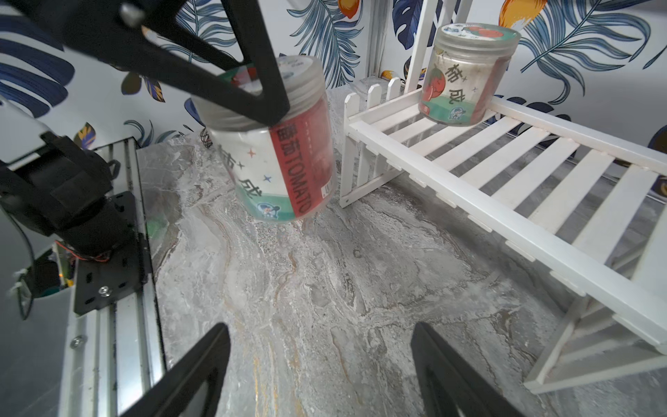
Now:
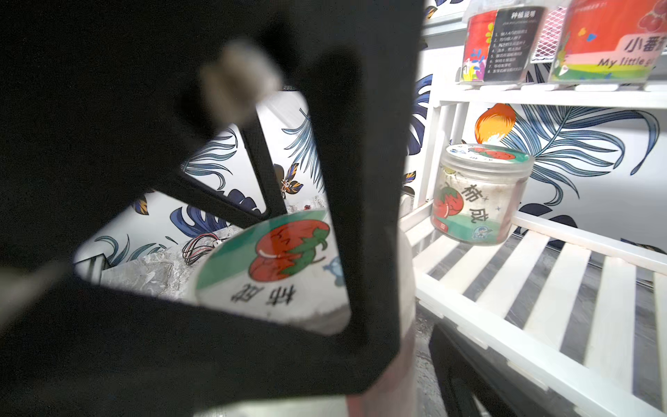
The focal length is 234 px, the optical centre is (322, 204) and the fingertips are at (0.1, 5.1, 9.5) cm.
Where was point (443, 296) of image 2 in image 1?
[406, 155]
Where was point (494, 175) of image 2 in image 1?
[475, 53]
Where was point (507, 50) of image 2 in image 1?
out of view
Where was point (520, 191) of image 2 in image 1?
[499, 72]
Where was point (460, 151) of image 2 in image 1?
[454, 29]
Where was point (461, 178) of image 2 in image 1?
[446, 57]
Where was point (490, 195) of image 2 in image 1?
[469, 75]
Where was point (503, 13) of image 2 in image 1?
out of view
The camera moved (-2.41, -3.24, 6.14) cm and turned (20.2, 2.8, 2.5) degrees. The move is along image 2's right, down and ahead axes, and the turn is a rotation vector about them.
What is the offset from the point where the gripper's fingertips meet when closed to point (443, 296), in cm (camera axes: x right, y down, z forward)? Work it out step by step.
In image 1: (406, 155)
Lens distortion: small, but non-square pixels can throw off triangulation
Depth: about 18.7 cm
Right of the camera: about 9.7 cm
Down from the camera: about 6.9 cm
From the fingertips = (right, down, depth) - fingertips = (9.7, 6.9, 18.7) - (0.1, 5.1, 9.5) = (9.6, 1.8, 9.2) cm
Is that point where the fingertips would close? no
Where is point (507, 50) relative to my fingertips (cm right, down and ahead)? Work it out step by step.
In image 1: out of view, so can't triangulate
Depth: about 20.4 cm
Right of the camera: about 16.2 cm
Down from the camera: about -12.5 cm
From the fingertips = (right, down, depth) - fingertips = (16.2, -12.5, 20.4) - (0.1, 5.1, 9.5) = (16.1, -17.6, 10.9) cm
Is that point where the fingertips would close? no
